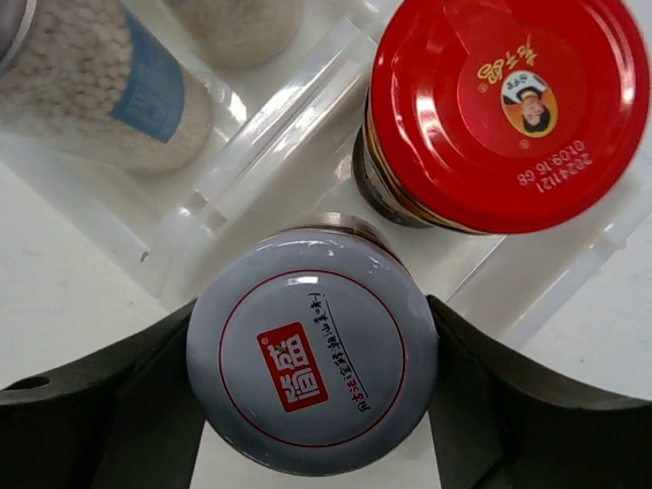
1. Range to the spot at x=80, y=69? [inches] Digits only.
5.0
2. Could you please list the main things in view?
In view are two jars with printed lids, containers with pale contents, white plastic trays, a pale surface and dark gripper fingers.
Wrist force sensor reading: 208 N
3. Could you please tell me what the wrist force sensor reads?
The wrist force sensor reads 208 N.
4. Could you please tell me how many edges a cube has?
Twelve edges
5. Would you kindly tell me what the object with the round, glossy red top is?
It is a jar with a red lid that has a small portrait printed on it.
6. Distance of the tray at x=263, y=144 from the lens? [inches] Digits only.
6.6
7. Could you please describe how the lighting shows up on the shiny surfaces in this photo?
The light leaves bright, glossy reflections on the lids and the plastic.
